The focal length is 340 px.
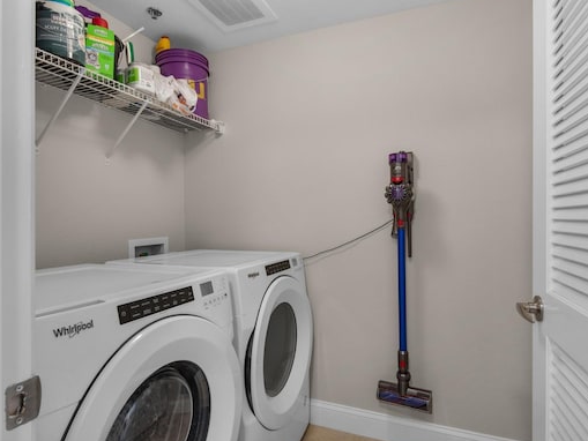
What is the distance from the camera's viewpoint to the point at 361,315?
175cm

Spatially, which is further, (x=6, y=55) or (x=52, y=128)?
(x=52, y=128)

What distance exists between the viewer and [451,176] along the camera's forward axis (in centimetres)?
159

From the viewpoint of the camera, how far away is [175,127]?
6.65ft

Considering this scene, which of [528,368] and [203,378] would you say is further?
[528,368]

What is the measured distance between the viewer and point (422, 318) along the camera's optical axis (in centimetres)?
163

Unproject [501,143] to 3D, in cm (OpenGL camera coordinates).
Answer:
(94, 35, -150)

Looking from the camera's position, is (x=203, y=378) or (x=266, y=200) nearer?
(x=203, y=378)

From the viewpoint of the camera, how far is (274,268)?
1.48 m

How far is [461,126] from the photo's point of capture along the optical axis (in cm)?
156

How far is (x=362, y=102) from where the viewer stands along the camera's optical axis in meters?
1.74

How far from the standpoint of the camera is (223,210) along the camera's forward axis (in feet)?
6.73

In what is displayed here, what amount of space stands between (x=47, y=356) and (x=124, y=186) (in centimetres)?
127

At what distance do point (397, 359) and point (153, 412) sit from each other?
3.75ft

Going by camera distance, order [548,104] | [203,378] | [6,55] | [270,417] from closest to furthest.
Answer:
[6,55] < [548,104] < [203,378] < [270,417]

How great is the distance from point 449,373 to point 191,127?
6.27 ft

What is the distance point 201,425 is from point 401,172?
1257mm

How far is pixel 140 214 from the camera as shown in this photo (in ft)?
6.02

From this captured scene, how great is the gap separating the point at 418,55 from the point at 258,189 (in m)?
1.09

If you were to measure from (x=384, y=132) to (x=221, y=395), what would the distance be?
1.37m

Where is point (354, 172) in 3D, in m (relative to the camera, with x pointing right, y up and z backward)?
(0.32, 0.25, -1.76)

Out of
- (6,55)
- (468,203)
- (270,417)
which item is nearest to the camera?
(6,55)

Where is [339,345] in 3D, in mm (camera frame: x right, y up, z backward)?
(243, -669, -1797)
